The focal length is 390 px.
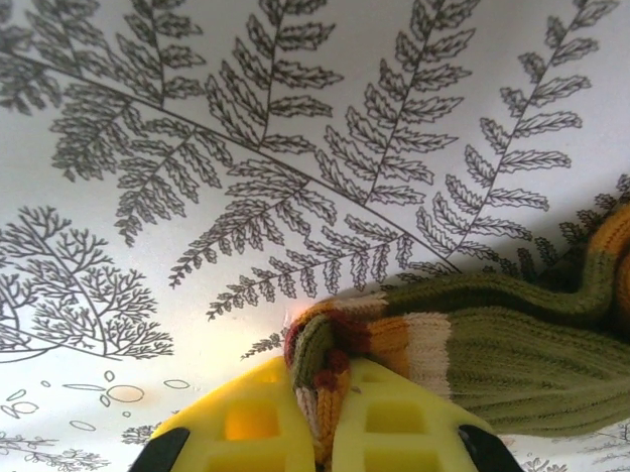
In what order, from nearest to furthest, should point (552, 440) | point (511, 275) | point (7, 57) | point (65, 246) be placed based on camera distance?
point (7, 57), point (65, 246), point (511, 275), point (552, 440)

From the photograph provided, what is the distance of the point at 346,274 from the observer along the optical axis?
83 millimetres

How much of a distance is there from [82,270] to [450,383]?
84mm

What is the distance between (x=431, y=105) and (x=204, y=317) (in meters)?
0.062

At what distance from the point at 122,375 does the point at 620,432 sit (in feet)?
0.690

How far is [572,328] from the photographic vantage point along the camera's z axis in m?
0.087

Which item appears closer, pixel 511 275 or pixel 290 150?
pixel 290 150

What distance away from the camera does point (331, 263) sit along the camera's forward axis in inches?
3.15

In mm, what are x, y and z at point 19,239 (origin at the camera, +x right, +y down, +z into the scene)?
(-50, 1, 66)

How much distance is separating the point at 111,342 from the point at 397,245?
0.067m

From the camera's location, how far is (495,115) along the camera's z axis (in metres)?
0.062

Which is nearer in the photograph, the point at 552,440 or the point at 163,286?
the point at 163,286

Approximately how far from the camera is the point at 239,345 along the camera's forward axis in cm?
9.5

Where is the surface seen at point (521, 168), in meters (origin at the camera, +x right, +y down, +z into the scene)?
(0.037, -0.012, 0.070)

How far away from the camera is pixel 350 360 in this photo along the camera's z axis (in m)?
0.088

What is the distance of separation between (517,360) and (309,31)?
8.3 cm

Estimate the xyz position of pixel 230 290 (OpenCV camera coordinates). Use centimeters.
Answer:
(-1.8, 1.1, 8.2)

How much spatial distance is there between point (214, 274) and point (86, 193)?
27mm

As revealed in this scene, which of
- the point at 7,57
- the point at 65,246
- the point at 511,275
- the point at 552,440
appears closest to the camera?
the point at 7,57

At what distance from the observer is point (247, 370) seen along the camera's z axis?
10.3 cm

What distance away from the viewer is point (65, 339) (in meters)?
0.085

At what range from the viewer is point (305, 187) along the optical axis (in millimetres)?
67

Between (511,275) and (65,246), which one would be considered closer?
(65,246)
